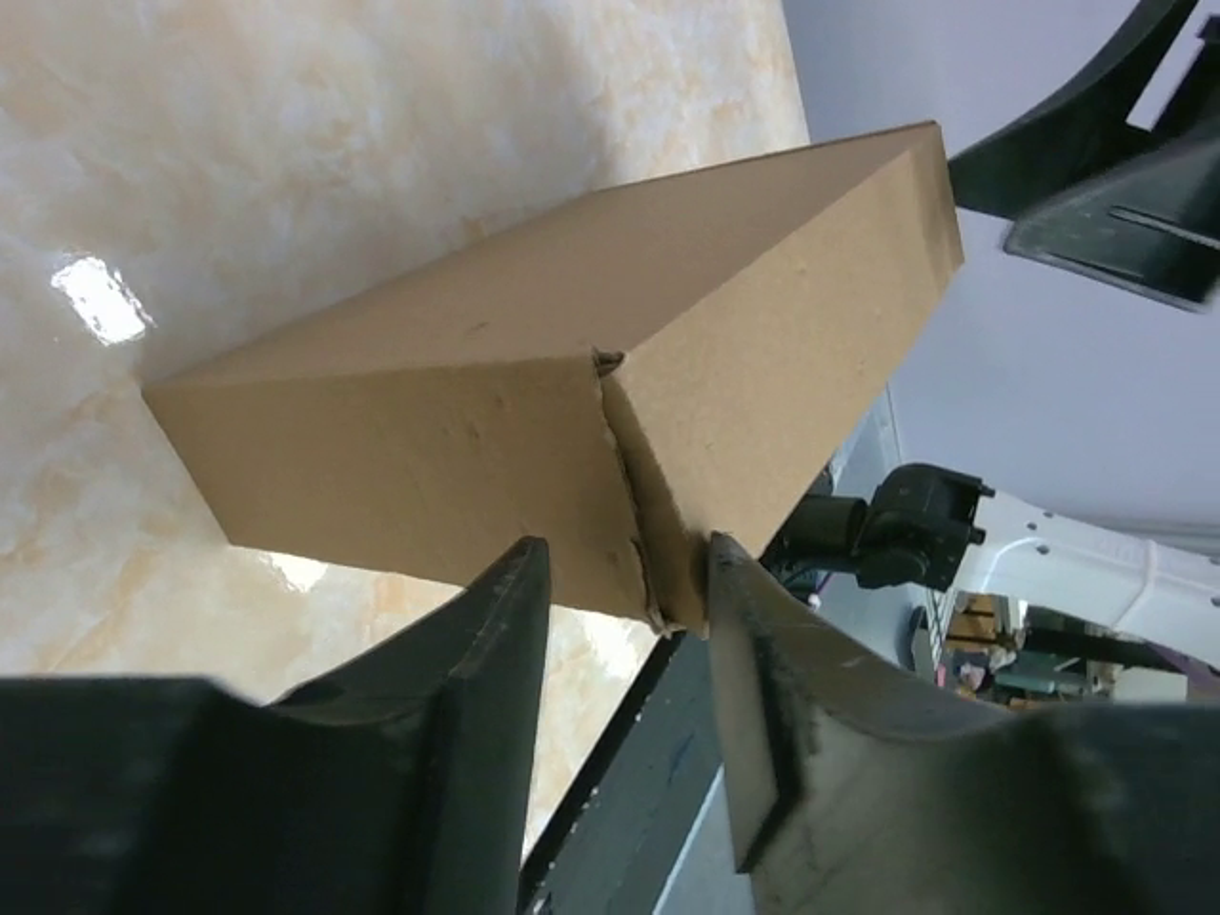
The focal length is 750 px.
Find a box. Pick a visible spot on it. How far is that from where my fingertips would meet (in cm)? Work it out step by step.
Where the fingertips would meet: at (624, 554), depth: about 14.9 cm
Box: at (630, 376), depth: about 13.1 cm
Ahead = object depth - fingertip depth = 13.1 - 14.9 = -1.8 cm
Right of the fingertips: about 0.1 cm
Down from the fingertips: about -3.4 cm
Total distance = sqrt(ahead^2 + right^2 + down^2) = sqrt((-1.8)^2 + 0.1^2 + (-3.4)^2) = 3.8 cm
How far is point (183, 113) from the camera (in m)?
0.24
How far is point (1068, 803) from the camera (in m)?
0.03
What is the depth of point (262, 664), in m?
0.27
